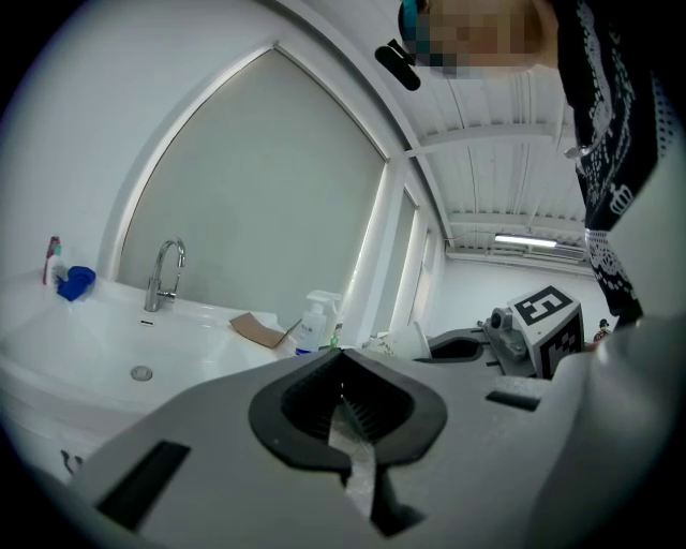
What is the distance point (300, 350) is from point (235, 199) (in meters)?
0.78

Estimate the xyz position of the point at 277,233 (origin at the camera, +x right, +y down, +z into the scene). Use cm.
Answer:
(-37.8, -22.3, 90.6)

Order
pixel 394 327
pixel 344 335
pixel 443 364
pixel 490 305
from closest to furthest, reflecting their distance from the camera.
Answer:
pixel 443 364, pixel 344 335, pixel 394 327, pixel 490 305

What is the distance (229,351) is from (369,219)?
1.52m

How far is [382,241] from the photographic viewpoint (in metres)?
1.47

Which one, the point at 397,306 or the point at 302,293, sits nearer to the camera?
the point at 302,293

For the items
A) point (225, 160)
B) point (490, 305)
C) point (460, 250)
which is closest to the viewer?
point (225, 160)

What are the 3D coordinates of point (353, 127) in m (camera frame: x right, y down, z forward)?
(0.115, -1.353, 1.217)

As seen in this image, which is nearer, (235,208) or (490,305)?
(235,208)

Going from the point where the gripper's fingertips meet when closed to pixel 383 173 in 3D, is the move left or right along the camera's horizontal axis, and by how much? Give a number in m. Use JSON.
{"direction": "right", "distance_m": 0.474}

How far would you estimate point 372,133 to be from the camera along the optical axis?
135.7 cm

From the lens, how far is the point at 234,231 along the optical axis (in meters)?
0.73

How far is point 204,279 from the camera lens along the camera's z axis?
644 millimetres

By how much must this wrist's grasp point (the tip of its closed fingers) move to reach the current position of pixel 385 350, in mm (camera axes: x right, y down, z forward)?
(45, 42, 69)

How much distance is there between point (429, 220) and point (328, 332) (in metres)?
2.60

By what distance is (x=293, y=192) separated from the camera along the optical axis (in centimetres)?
93.8

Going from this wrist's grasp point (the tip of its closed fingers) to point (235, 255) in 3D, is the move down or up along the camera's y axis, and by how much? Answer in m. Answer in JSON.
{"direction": "up", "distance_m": 0.132}

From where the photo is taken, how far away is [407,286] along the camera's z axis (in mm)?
2313

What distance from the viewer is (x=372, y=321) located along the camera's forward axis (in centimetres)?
150.3

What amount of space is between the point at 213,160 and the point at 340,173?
0.91 m

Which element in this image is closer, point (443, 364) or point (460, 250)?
point (443, 364)

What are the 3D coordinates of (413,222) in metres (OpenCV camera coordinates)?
(1.173, -0.787, 2.438)

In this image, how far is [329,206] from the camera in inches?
46.14

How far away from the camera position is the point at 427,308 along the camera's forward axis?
2.88 metres

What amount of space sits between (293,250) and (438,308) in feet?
12.04

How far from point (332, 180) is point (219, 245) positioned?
91.8 centimetres

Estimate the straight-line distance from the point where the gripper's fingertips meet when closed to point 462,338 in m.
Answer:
0.15
